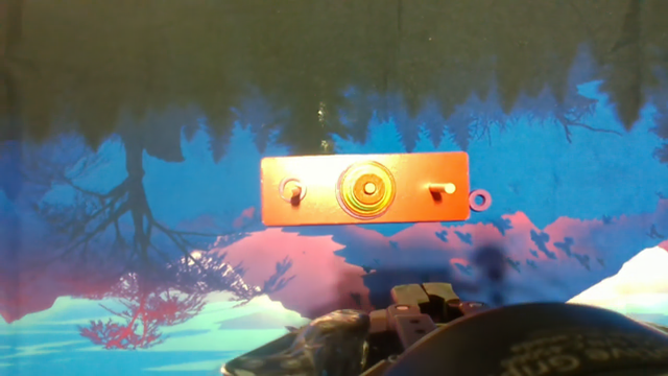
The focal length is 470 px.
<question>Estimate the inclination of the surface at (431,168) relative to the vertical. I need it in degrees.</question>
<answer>89</answer>
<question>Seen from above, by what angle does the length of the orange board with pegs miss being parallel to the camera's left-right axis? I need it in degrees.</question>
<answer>2</answer>
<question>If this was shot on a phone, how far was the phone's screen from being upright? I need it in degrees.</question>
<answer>90</answer>
